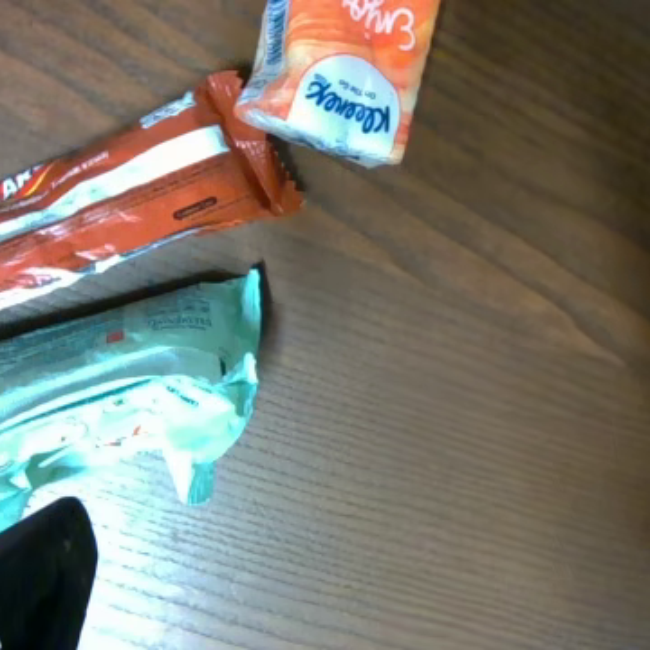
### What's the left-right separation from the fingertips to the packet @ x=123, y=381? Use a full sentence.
Laterally, the packet @ x=123, y=381 lies away from the gripper tips by 7.1 centimeters to the left.

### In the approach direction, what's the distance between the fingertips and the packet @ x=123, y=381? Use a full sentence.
The gripper's remaining advance to be level with the packet @ x=123, y=381 is 7.1 centimeters.

